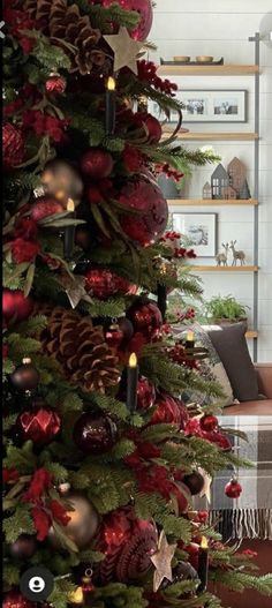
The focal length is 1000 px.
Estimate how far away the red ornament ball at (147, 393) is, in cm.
163.4
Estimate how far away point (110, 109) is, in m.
1.488
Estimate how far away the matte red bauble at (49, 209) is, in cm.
145.1
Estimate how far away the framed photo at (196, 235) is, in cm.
673.4
